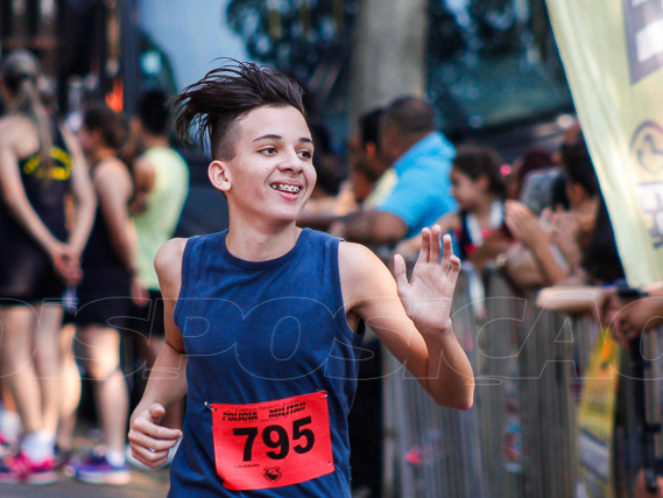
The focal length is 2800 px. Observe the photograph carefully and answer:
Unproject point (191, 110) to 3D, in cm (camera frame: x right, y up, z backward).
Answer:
(-32, 32, -640)

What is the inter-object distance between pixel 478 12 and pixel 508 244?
25.2ft

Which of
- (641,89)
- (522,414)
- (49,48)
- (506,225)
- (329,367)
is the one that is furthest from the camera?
(49,48)

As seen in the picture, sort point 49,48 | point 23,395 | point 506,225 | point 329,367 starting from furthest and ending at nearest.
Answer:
point 49,48, point 23,395, point 506,225, point 329,367

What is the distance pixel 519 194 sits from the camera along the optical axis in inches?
547

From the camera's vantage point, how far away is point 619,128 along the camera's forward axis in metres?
7.68

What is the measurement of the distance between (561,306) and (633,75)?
6.42 ft

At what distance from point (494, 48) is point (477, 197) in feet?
22.0

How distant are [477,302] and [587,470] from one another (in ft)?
6.25

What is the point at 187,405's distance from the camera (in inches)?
249

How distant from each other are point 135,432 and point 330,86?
43.3ft

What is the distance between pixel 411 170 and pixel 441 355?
23.5 feet

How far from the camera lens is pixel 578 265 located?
10.2 m

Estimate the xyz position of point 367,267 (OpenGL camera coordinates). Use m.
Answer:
(0.08, -0.04, -6.14)

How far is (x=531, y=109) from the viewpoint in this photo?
1911 cm

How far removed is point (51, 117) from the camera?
1564 cm

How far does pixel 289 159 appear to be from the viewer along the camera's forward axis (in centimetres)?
611

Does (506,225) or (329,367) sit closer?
(329,367)

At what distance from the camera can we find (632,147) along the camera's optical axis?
301 inches

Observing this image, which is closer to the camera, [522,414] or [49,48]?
[522,414]

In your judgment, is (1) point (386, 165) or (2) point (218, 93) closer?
(2) point (218, 93)

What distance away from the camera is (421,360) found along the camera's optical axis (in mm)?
6036

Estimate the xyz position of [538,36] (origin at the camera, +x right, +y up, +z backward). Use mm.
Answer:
(1443, 1476, -19540)
